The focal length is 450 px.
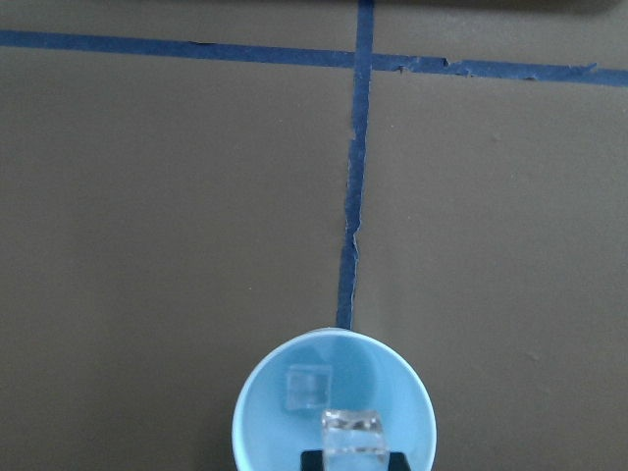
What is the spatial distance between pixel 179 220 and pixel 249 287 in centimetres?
5.6

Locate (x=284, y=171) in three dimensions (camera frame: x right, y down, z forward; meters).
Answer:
(-0.018, -0.036, 0.260)

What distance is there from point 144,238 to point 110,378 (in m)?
0.080

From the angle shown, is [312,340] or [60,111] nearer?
[312,340]

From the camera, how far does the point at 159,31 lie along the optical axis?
26.6 centimetres

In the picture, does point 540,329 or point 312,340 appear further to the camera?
point 540,329

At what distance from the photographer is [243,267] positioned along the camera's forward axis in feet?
0.842

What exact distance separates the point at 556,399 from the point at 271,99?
0.233 metres

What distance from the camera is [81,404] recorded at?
25.2 centimetres

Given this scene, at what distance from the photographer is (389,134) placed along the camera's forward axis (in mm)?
260

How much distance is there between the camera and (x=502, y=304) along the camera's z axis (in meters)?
0.254

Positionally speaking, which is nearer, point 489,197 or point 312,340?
point 312,340

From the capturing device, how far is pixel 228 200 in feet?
0.850

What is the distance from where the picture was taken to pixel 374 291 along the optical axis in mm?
255

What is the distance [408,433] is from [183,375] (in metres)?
0.128

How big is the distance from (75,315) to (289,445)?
141mm

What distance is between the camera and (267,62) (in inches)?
10.39

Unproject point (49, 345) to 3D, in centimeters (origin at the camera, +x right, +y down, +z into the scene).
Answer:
(-14.9, 6.3, 25.5)

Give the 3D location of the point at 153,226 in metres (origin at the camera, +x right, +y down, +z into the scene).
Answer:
(-0.092, -0.004, 0.259)

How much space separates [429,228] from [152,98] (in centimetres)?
17.6

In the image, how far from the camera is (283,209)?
25.8 centimetres
